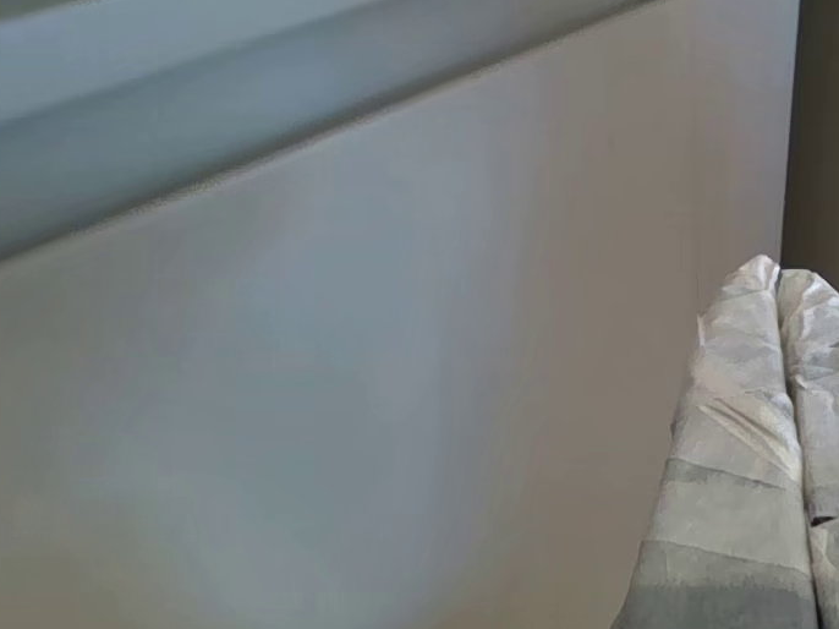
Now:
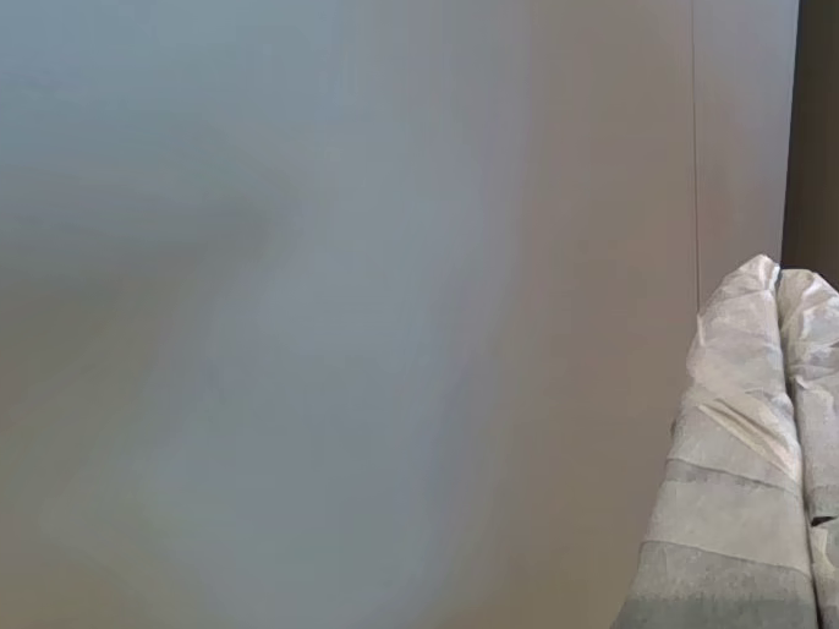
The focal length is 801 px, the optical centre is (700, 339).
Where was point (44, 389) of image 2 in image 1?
[231, 618]
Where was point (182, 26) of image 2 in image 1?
[336, 383]
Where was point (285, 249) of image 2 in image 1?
[389, 495]
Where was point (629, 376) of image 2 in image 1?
[636, 514]
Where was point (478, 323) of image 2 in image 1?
[521, 507]
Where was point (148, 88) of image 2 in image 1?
[311, 425]
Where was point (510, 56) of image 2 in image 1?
[550, 334]
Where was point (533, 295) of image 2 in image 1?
[562, 478]
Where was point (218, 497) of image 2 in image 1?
out of view
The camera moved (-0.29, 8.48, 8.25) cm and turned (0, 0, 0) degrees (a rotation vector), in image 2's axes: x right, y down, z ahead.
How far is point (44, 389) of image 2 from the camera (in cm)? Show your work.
Match in image 1: (231, 618)
Lens distortion: small
With the camera's turn undone = (231, 618) rotated by (0, 0, 0) degrees = (231, 618)
Disparity in y = 618 - 389 = 229 px
Pixels from centre = 618 - 339 = 279 px
Depth = (focal length * move down - pixels from centre * move ahead) / disparity = (801 * 8.48 - 279 * 8.25) / 229 = (6792.48 - 2301.75) / 229 = 4490.73 / 229 = 19.6 cm
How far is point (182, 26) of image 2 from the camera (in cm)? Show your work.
Match in image 1: (336, 383)
Lens distortion: small
With the camera's turn undone = (336, 383) rotated by (0, 0, 0) degrees = (336, 383)
Disparity in y = 383 - 26 = 357 px
Pixels from centre = 383 - 339 = 44 px
Depth = (focal length * move down - pixels from centre * move ahead) / disparity = (801 * 8.48 - 44 * 8.25) / 357 = (6792.48 - 363) / 357 = 6429.48 / 357 = 18.0 cm
